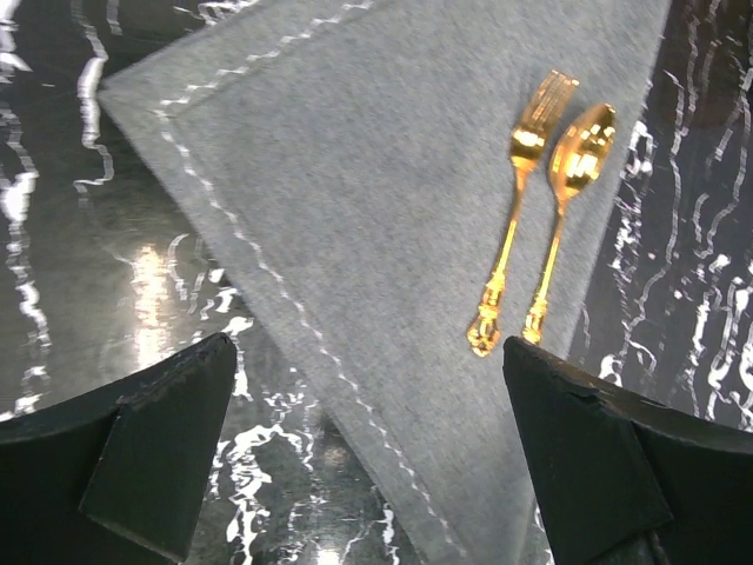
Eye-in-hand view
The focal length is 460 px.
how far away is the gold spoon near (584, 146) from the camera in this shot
about 31.9 centimeters
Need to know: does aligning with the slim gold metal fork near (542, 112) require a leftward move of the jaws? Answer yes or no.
no
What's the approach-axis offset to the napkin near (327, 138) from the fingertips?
about 17.5 centimeters
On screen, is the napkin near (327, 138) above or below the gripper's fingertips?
above
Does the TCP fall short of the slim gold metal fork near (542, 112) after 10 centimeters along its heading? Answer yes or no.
yes
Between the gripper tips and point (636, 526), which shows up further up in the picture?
the gripper tips
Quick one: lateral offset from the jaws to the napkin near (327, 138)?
left by 3.1 centimeters
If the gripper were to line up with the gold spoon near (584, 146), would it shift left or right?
right
